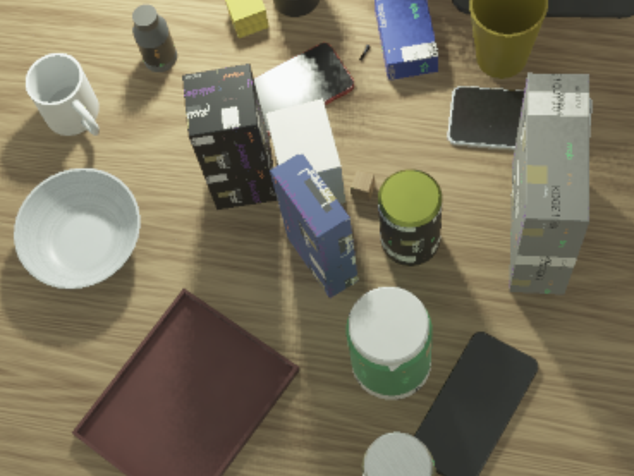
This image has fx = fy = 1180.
<question>How far is the tray at pixel column 186, row 402 located from the box at pixel column 308, row 138?</question>
<answer>Roughly 1.1 ft</answer>
<question>distance from camera to point column 351, row 468?</question>
<answer>Roughly 4.2 ft</answer>
<question>Determine the distance from point column 134, row 387 to the mug at pixel column 55, row 86.</question>
<answer>Roughly 1.3 ft</answer>
<question>Estimate the distance from the camera to the tray at pixel column 186, row 402.</question>
<answer>Roughly 4.3 ft</answer>
<question>Tell me the distance between point column 351, row 468 and point column 511, row 262.</question>
<answer>Roughly 0.9 ft</answer>
<question>Tell me if the mug at pixel column 55, row 86 is beyond 3 ft from the camera.</question>
<answer>Yes</answer>
<question>Is distance camera to the box at pixel column 308, row 138 smaller than 3 ft?</question>
<answer>No</answer>
<question>I want to know how far point column 134, row 387 is from the camera.</question>
<answer>Roughly 4.3 ft</answer>
